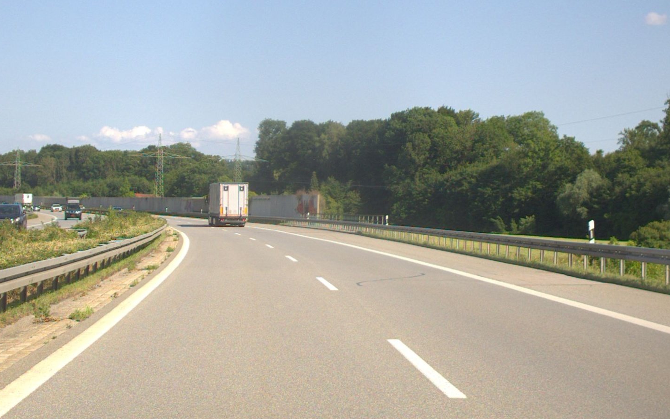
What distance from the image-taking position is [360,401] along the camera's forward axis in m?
12.6

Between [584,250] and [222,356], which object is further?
[584,250]

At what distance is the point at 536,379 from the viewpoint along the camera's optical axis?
14.4m

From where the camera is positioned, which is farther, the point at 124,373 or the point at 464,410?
the point at 124,373

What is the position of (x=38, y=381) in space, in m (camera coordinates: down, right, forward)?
(1.50, -2.61, 13.99)

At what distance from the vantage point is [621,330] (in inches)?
781

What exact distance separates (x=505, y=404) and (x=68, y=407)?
3387 mm

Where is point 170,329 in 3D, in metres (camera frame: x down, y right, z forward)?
(1.48, -2.04, 19.76)

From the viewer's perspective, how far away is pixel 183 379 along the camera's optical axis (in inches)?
560

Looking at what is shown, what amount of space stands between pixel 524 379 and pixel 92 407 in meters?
4.22

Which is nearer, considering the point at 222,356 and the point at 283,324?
the point at 222,356

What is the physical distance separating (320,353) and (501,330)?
4015mm

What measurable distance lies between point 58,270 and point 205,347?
6.83 meters

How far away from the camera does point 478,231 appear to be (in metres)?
61.2

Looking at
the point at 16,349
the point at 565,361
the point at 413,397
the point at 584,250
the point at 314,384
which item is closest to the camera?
the point at 413,397

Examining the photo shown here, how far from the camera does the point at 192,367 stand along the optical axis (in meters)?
15.2

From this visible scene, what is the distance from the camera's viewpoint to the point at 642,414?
39.3 feet

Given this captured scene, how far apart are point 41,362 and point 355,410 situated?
4751 mm

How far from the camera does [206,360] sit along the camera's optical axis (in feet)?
52.3

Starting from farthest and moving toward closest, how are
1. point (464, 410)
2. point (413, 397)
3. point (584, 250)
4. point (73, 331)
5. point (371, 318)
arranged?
point (584, 250) > point (371, 318) > point (73, 331) > point (413, 397) > point (464, 410)

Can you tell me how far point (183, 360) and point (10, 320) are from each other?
5057mm

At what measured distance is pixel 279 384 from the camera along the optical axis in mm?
13827

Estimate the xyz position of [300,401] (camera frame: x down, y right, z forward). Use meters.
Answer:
(1.51, -0.27, 12.61)
